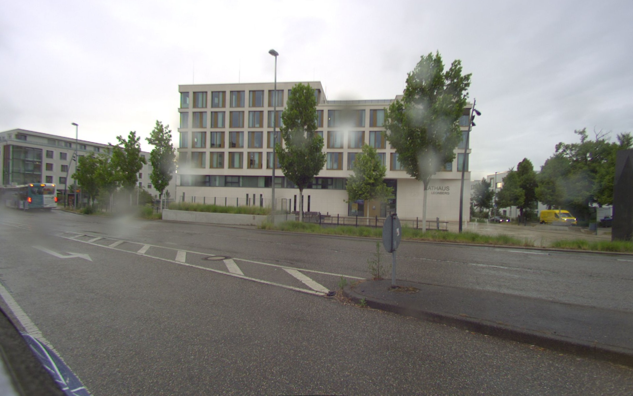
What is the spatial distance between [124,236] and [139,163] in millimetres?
17877

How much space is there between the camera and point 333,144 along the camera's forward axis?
51.8 meters

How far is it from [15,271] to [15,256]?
8.95ft

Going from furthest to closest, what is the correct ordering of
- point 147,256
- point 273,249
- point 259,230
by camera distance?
point 259,230, point 273,249, point 147,256

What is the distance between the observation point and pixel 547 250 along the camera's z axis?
35.3 ft

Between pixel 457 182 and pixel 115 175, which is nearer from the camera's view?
pixel 115 175

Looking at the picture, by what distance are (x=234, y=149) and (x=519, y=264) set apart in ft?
164

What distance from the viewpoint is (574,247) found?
10.8 meters

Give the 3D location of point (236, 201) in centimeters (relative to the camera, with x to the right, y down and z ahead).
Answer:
(-1228, 69, 5373)

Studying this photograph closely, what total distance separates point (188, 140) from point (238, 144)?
8708 mm

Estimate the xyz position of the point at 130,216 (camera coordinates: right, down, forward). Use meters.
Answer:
(-14.97, 1.58, 27.20)

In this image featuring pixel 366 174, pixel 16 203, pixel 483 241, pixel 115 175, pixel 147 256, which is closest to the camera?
pixel 147 256

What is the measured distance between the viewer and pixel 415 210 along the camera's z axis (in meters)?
51.0

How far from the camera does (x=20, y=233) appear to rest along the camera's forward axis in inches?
641

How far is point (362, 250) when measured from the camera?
10.3 m

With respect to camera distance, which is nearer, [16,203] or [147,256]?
[147,256]

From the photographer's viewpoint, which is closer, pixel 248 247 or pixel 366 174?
pixel 248 247

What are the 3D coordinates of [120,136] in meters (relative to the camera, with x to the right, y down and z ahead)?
(-16.52, -5.06, 28.45)

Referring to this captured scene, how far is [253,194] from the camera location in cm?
5351

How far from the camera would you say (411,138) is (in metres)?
14.4

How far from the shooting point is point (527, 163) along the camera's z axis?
71.1 m

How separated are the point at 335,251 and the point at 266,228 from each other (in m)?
8.22

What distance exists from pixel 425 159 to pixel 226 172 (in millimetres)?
43796
